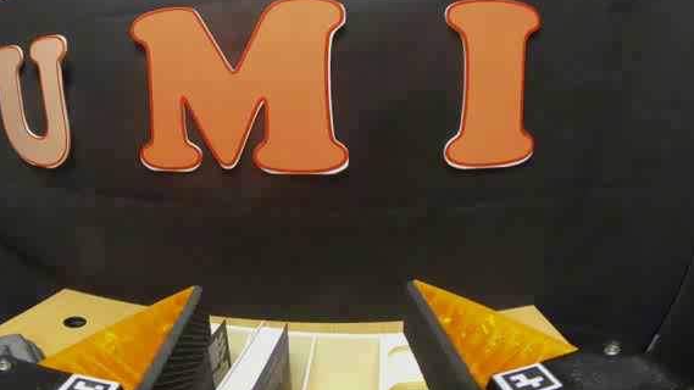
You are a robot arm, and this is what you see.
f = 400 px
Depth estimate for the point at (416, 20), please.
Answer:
Around 544 mm.
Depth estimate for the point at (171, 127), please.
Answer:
Around 615 mm.
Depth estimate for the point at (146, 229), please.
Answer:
Around 709 mm.
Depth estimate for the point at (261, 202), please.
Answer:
Around 676 mm.
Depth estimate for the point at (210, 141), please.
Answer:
Around 625 mm.
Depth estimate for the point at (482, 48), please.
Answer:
Around 558 mm.
